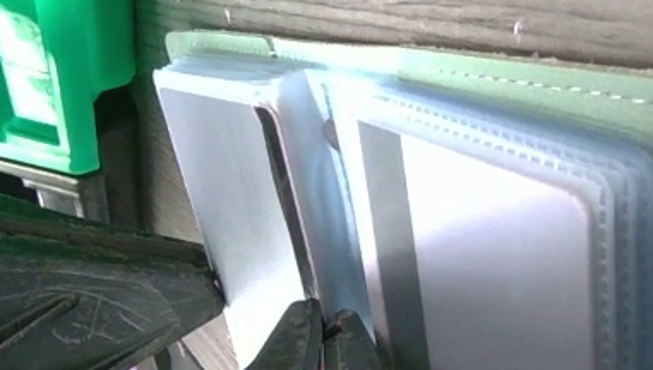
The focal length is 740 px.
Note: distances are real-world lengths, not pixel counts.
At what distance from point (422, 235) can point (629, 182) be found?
0.04 meters

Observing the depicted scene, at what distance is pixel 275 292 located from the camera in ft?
0.54

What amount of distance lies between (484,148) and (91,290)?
0.12 metres

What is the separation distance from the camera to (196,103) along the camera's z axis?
0.16 metres

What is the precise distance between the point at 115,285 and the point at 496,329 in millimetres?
109

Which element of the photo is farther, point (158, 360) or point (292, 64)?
point (158, 360)

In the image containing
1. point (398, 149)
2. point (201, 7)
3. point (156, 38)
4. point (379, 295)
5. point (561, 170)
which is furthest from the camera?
point (156, 38)

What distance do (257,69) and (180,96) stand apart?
27 mm

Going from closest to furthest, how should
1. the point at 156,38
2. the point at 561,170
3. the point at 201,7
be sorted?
the point at 561,170
the point at 201,7
the point at 156,38

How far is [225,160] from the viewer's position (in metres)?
0.16

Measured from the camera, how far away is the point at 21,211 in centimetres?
19.0

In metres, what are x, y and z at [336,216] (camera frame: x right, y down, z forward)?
(0.002, 0.006, 0.138)

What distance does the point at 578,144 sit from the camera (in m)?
0.08

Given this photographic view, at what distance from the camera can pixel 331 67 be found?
0.14 metres

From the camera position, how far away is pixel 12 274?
17.5cm

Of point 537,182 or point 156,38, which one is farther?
point 156,38

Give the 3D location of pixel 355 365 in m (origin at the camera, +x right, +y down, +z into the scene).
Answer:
(0.004, 0.026, 0.106)

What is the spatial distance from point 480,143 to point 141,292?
11.7cm

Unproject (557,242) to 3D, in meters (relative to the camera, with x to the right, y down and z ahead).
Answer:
(0.026, 0.006, 0.082)

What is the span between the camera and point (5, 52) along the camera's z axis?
0.22 meters

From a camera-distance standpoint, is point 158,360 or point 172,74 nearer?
point 172,74

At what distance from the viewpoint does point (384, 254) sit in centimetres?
12.2

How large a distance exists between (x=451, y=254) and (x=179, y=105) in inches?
3.43
